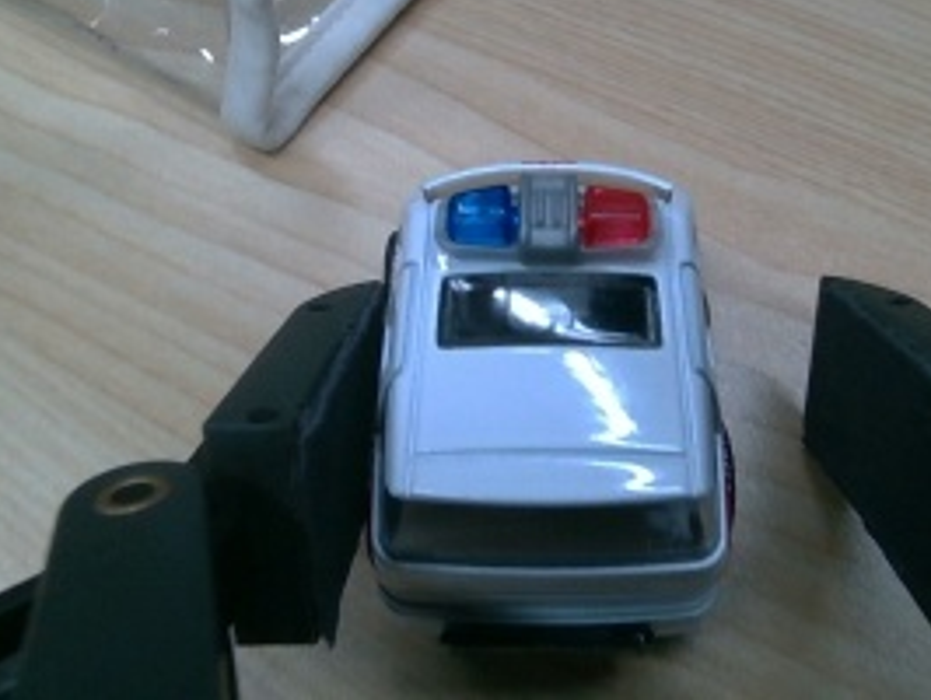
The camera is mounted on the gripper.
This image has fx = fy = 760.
### How wide is the small white toy police car where the fingers would close on it (metres)? Digits only.
0.034

### The small white toy police car — real length (metres)? Digits only.
0.048

### Estimate the camera's range to the small white toy police car. [metres] Digits only.
0.073

